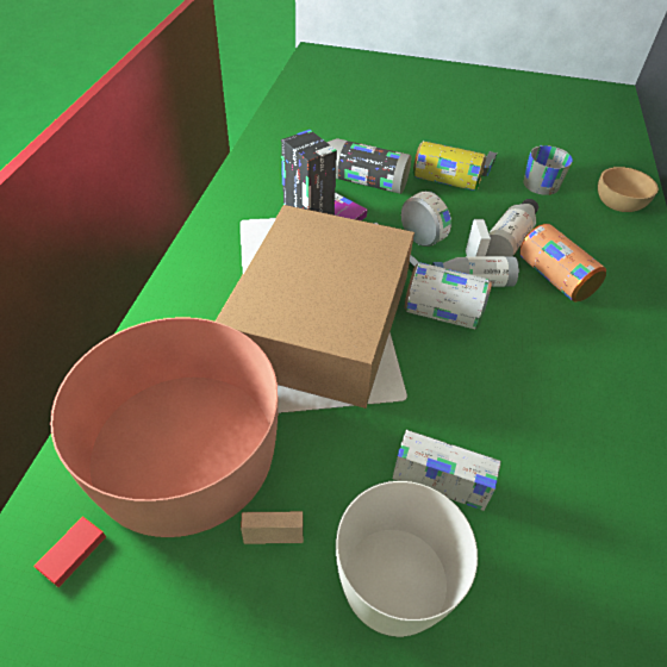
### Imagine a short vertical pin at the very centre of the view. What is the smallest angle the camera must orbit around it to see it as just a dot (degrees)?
~41 deg

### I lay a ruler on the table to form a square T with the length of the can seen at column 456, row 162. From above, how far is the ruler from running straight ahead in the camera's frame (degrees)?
~19 deg

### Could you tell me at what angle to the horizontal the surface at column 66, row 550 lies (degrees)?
~0 deg

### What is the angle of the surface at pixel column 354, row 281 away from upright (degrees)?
~90 deg

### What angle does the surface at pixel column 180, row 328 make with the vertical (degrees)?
~2 deg

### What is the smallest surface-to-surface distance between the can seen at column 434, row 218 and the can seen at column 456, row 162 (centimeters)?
~11.9 cm

